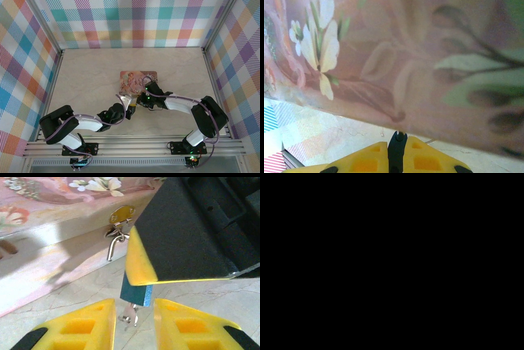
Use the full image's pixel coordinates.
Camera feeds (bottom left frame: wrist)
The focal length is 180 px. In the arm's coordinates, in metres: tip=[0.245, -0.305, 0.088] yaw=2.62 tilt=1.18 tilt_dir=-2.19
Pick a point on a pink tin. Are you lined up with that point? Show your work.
Pink tin: pixel (57, 184)
Going straight down, the gripper lands at: (115, 340)
Error right in the picture ≈ -0.056 m
Error up in the picture ≈ 0.071 m
Picture right, in the arm's axes = (cos(yaw), sin(yaw)) = (cos(2.62), sin(2.62)) = (-0.867, 0.498)
Picture up, in the arm's axes = (-sin(yaw), cos(yaw)) = (-0.498, -0.867)
Move = error right × picture right + error up × picture up = -0.056 × (-0.867, 0.498) + 0.071 × (-0.498, -0.867) = (0.013, -0.089) m
Target = tip + move = (0.245, -0.305) + (0.013, -0.089) = (0.258, -0.394) m
Length of the move = √(0.013² + (-0.089)²) = 0.090 m
Lined up (within 0.02 m)? 0.090 ≥ 0.02, so no
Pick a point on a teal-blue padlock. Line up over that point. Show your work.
Teal-blue padlock: pixel (136, 294)
Going straight down, the gripper lands at: (115, 340)
Error right in the picture ≈ 0.005 m
Error up in the picture ≈ 0.018 m
Picture right, in the arm's axes = (cos(yaw), sin(yaw)) = (cos(2.62), sin(2.62)) = (-0.867, 0.498)
Picture up, in the arm's axes = (-sin(yaw), cos(yaw)) = (-0.498, -0.867)
Move = error right × picture right + error up × picture up = 0.005 × (-0.867, 0.498) + 0.018 × (-0.498, -0.867) = (-0.013, -0.013) m
Target = tip + move = (0.245, -0.305) + (-0.013, -0.013) = (0.232, -0.318) m
Length of the move = √((-0.013)² + (-0.013)²) = 0.018 m
Already lined up (within 0.02 m)? 0.018 < 0.02, so yes
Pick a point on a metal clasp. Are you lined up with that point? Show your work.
Metal clasp: pixel (117, 228)
Going straight down, the gripper lands at: (115, 340)
Error right in the picture ≈ -0.012 m
Error up in the picture ≈ 0.063 m
Picture right, in the arm's axes = (cos(yaw), sin(yaw)) = (cos(2.62), sin(2.62)) = (-0.867, 0.498)
Picture up, in the arm's axes = (-sin(yaw), cos(yaw)) = (-0.498, -0.867)
Move = error right × picture right + error up × picture up = -0.012 × (-0.867, 0.498) + 0.063 × (-0.498, -0.867) = (-0.021, -0.061) m
Target = tip + move = (0.245, -0.305) + (-0.021, -0.061) = (0.224, -0.366) m
Length of the move = √((-0.021)² + (-0.061)²) = 0.065 m
Lined up (within 0.02 m)? 0.065 ≥ 0.02, so no
